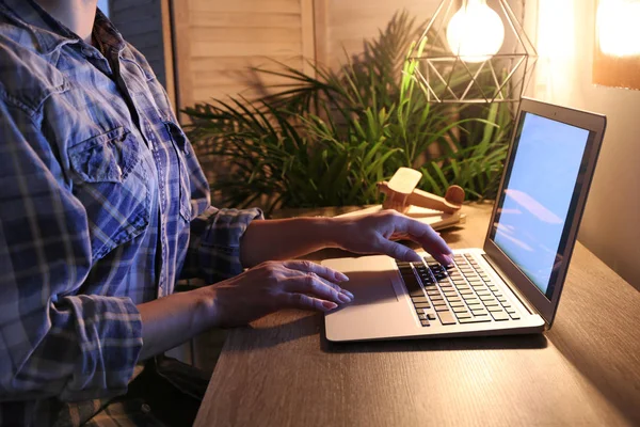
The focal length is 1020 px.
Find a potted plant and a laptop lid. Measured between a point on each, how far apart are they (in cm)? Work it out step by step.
Potted plant: at (348, 135), depth ≈ 194.0 cm
Laptop lid: at (543, 199), depth ≈ 112.6 cm
Offset in the image plane ≈ 23.4 cm
Depth offset = 194.0 - 112.6 = 81.4 cm
Straight-line distance = sqrt(offset in the image plane^2 + depth offset^2) = sqrt(23.4^2 + 81.4^2) = 84.7 cm
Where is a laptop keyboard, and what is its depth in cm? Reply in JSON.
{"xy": [454, 293], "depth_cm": 113.3}
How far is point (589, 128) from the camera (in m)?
1.028
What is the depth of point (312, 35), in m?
2.184
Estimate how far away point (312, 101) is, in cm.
222.4
